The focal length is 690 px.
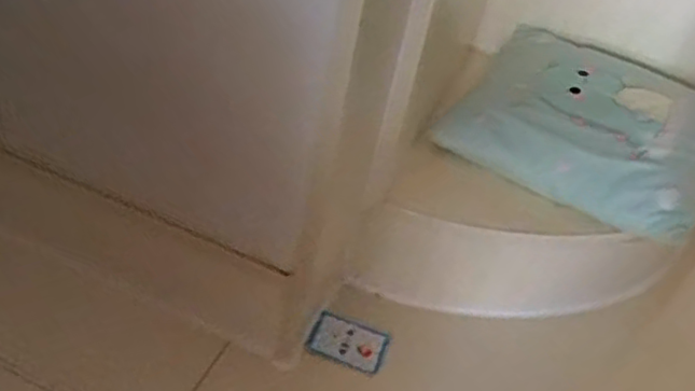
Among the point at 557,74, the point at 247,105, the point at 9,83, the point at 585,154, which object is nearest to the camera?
the point at 247,105

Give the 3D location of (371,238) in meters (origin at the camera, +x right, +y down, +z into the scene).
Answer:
(0.028, 0.051, 0.814)

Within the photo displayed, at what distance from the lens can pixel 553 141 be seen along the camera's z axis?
0.804 meters

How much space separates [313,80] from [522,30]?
1.641 ft

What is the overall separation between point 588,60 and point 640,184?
24.1 centimetres

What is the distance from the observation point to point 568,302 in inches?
34.62

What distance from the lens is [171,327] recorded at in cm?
74.8

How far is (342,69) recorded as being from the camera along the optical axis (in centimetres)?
65.0

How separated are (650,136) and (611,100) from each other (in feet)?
0.253

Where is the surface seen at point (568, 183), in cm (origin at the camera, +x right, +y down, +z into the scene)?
(24.2, -1.3, 77.7)

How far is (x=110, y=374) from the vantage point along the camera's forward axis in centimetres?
72.7

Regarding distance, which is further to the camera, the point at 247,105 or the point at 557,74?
the point at 557,74

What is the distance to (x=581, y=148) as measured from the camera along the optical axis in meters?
0.801

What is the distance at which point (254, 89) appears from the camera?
63.3 cm

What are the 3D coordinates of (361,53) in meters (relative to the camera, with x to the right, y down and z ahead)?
(0.012, -0.129, 0.637)

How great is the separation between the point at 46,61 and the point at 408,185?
39.9 cm

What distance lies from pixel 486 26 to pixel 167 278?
0.596m

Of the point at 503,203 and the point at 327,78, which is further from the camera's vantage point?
the point at 503,203

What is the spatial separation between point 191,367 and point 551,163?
45.9 centimetres

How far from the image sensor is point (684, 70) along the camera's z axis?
100.6 cm

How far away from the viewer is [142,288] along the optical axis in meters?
0.727

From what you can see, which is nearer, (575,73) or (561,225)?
(561,225)

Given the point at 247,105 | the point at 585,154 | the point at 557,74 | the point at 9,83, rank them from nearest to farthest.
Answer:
1. the point at 247,105
2. the point at 9,83
3. the point at 585,154
4. the point at 557,74
